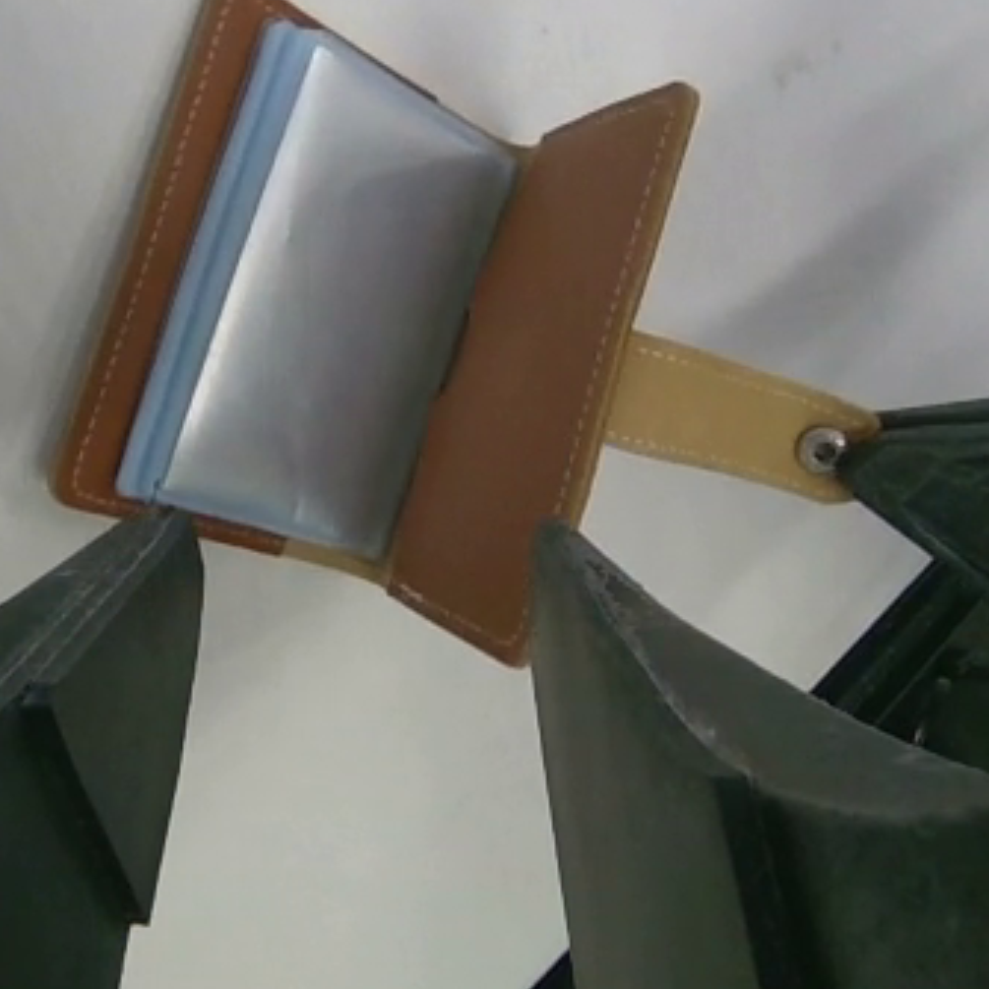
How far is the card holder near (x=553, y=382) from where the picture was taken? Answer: The range from the camera to the card holder near (x=553, y=382) is 0.203 m.
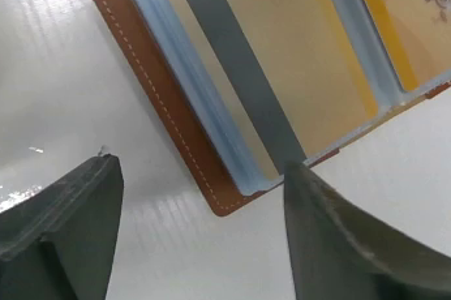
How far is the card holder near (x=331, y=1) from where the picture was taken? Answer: The range from the camera to the card holder near (x=331, y=1) is 0.190 m.
